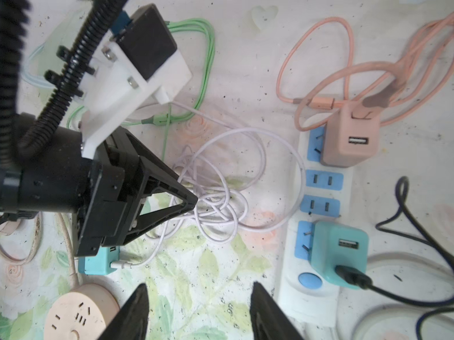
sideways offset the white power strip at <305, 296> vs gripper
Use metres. 0.10 meters to the right
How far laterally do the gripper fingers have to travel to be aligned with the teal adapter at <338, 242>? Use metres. 0.11 meters to the right
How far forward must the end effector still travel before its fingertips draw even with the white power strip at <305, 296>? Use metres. roughly 0.05 meters
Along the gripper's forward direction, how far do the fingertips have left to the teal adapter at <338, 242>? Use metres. roughly 0.05 meters
